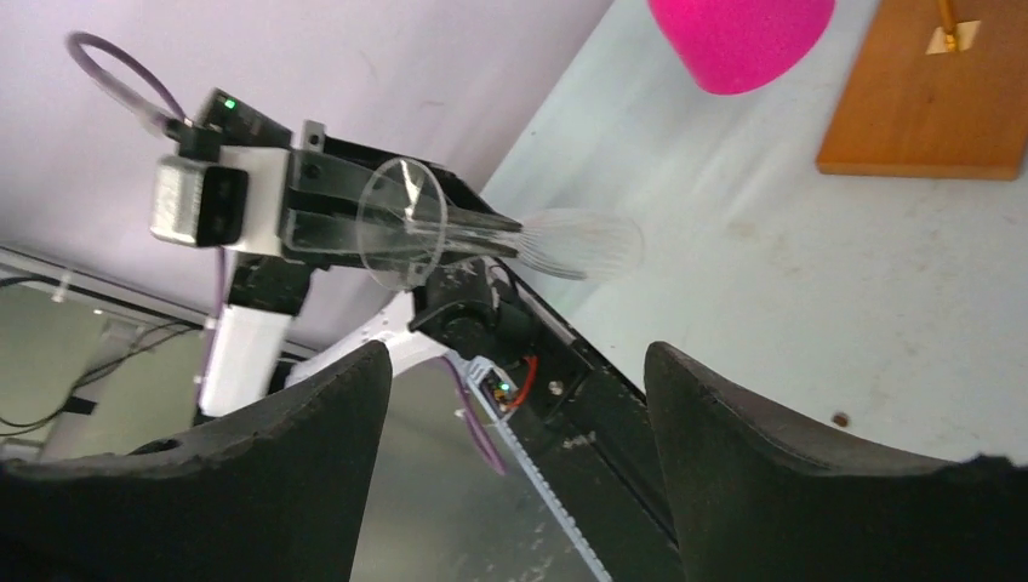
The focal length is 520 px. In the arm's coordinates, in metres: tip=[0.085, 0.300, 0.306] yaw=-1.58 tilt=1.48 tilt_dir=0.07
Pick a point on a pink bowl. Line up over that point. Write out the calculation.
Pink bowl: at (740, 39)
Going straight down, the gripper lands at: (836, 498)
Error right in the picture ≈ 0.070 m, after correcting for the viewing angle (in raw pixels, the point is left of the landing spot)
Error up in the picture ≈ 0.182 m
Picture right, in the arm's axes = (cos(yaw), sin(yaw)) = (cos(-1.58), sin(-1.58)) = (-0.009, -1.000)
Picture up, in the arm's axes = (-sin(yaw), cos(yaw)) = (1.000, -0.009)
Move = error right × picture right + error up × picture up = 0.070 × (-0.009, -1.000) + 0.182 × (1.000, -0.009) = (0.181, -0.072) m
Target = tip + move = (0.085, 0.300) + (0.181, -0.072) = (0.266, 0.228) m
Distance to move = √(0.181² + (-0.072)²) = 0.195 m
Already lined up (within 0.02 m)? 0.195 ≥ 0.02, so no
